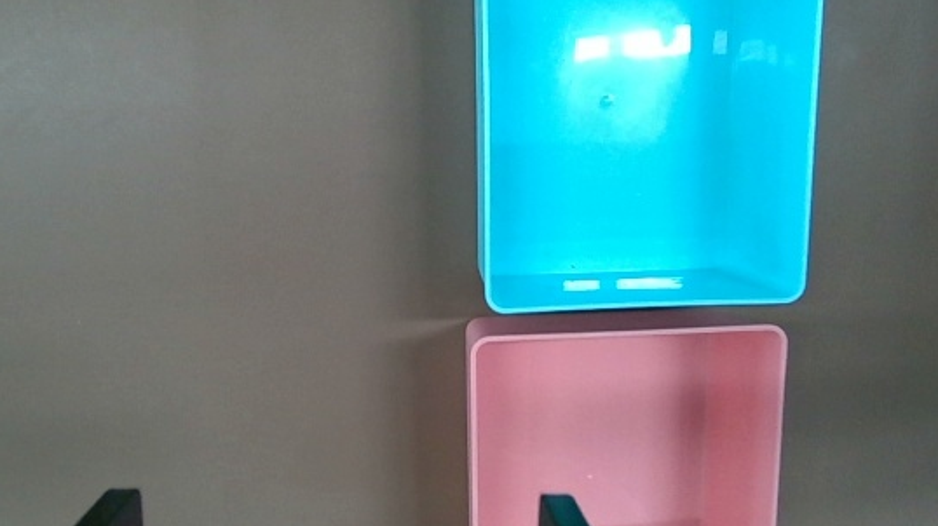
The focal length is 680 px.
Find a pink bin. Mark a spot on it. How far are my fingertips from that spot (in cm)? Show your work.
Where the fingertips would meet: pixel (347, 509), depth ≈ 16.4 cm
Pink bin: pixel (652, 422), depth ≈ 61.4 cm
Forward = object depth - fingertip depth = 61.4 - 16.4 = 45.0 cm
Right of the fingertips ≈ 25.0 cm
Down from the fingertips ≈ 8.5 cm
Straight-line distance = √(forward² + right² + down²) = √(45.0² + 25.0² + 8.5²) = 52.2 cm
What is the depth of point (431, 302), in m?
0.596
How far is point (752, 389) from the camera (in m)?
0.558
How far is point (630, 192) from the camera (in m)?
0.586
